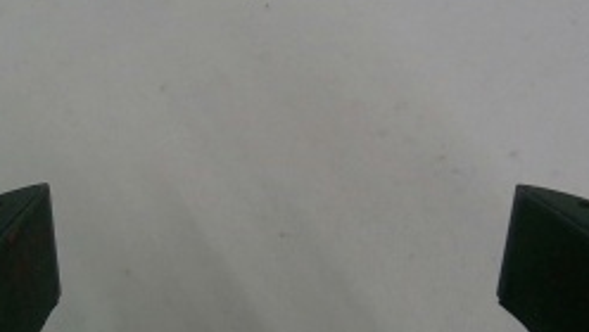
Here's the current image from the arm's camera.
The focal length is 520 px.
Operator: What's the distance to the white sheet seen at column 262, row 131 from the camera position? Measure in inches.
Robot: 6.9in
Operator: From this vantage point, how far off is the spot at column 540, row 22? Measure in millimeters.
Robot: 200mm
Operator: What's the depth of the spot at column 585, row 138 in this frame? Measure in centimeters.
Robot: 18.8cm
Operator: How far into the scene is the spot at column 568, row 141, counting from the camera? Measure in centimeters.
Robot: 18.7cm
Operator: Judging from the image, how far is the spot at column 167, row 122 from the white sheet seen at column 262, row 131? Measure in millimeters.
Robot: 33mm
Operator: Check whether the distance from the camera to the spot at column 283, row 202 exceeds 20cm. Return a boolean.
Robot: False
